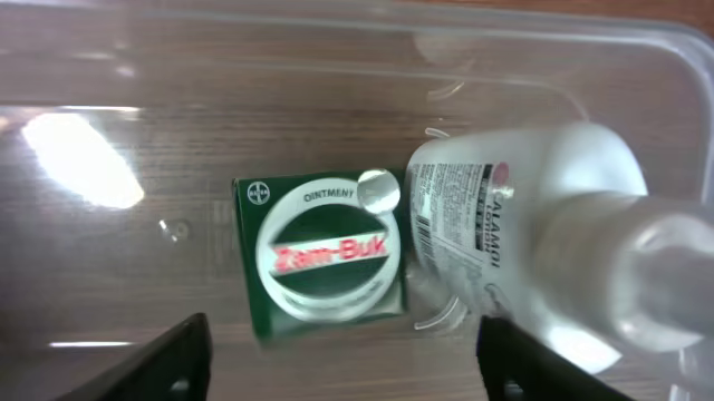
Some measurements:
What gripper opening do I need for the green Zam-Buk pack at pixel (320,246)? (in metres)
0.065 m

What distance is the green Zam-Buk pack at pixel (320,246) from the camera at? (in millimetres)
147 mm

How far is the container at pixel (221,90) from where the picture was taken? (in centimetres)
16.4 cm

